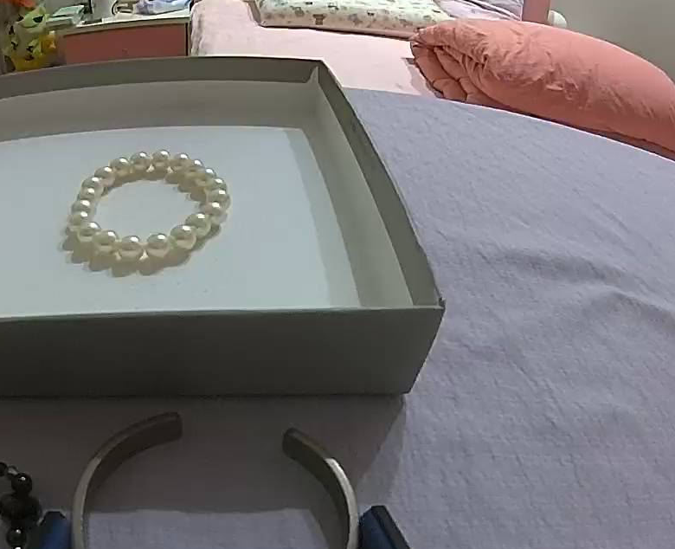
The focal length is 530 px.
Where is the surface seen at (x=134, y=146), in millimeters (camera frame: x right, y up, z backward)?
(-96, 66, -245)

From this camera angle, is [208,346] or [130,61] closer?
[208,346]

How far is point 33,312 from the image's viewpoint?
153 mm

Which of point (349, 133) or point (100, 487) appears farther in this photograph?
point (349, 133)

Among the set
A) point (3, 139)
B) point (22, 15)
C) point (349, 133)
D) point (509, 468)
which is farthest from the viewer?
point (22, 15)

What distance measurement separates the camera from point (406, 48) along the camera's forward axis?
1.54 meters

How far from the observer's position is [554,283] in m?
0.21

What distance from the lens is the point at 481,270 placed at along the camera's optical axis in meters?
0.21

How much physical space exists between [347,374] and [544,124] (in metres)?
0.32

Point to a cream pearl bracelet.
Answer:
[151, 212]

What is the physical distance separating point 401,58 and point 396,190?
1408mm

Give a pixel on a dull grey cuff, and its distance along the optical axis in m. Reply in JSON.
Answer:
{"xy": [214, 546], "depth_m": 0.106}

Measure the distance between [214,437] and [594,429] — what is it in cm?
11.9

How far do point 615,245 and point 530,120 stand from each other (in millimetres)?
155

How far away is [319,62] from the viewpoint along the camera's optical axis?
0.28 meters

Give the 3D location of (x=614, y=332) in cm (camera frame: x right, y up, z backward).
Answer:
(11.3, -1.6, -19.4)

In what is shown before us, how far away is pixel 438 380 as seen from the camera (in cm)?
15.7

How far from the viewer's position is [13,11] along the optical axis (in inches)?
61.07

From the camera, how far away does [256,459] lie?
4.97 inches
